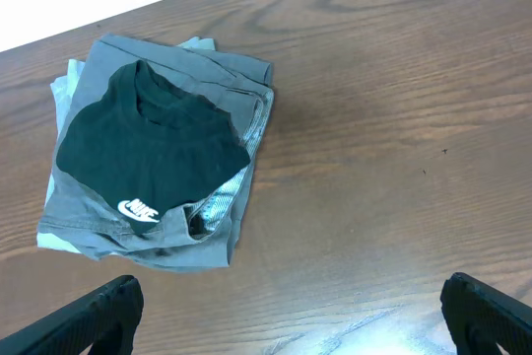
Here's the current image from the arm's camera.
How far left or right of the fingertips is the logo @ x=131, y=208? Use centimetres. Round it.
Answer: 17 cm left
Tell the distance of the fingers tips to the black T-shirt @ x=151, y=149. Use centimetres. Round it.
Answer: 30 cm
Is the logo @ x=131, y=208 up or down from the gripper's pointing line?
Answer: down
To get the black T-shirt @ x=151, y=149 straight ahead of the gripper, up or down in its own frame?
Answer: down
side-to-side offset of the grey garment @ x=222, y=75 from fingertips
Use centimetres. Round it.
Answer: 9 cm left
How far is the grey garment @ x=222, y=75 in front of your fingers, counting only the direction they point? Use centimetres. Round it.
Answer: 36 cm
